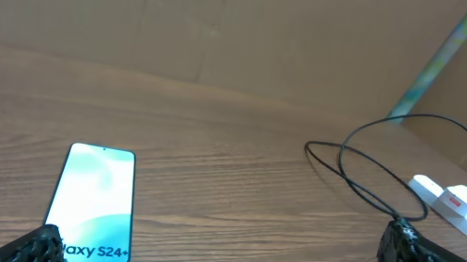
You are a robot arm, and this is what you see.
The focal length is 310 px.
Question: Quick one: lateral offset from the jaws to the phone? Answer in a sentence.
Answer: Taken left-right from the claw, the phone is located 11.2 cm left.

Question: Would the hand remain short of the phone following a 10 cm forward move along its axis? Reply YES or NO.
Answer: YES

